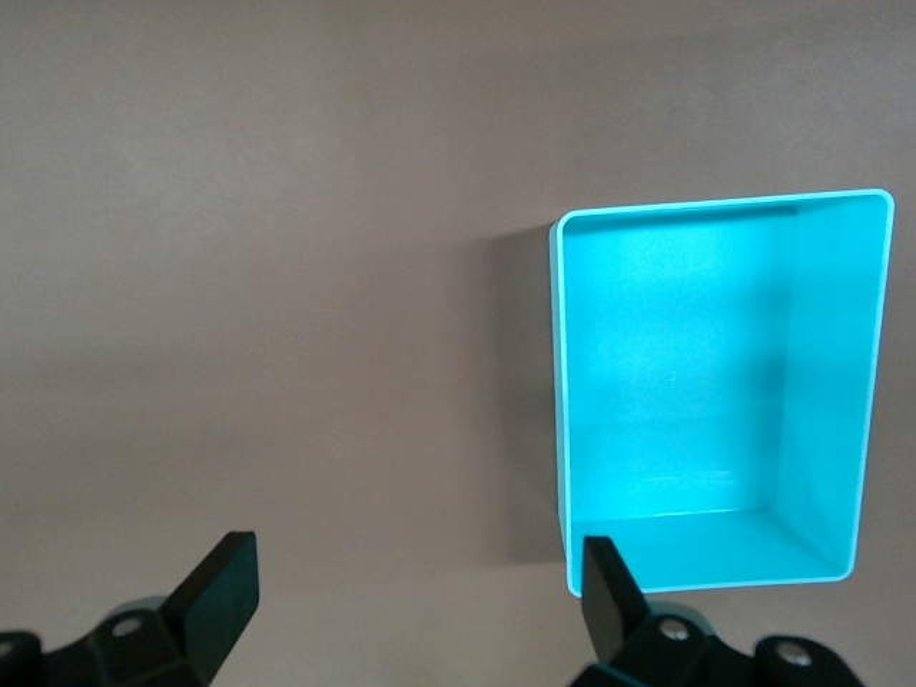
Looking at the gripper, is the turquoise bin located at (x=717, y=322) off to its left or its right?
A) right
B) left
=> A
Say the depth of the turquoise bin located at (x=717, y=322).
A) 1.063 meters
B) 4.531 meters
C) 2.195 meters
D) 0.515 meters
=> D
wrist view, how much up or down to line the jaws with the turquoise bin located at (x=717, y=322)?
A) 0.040 meters down
B) 0.040 meters up
=> B
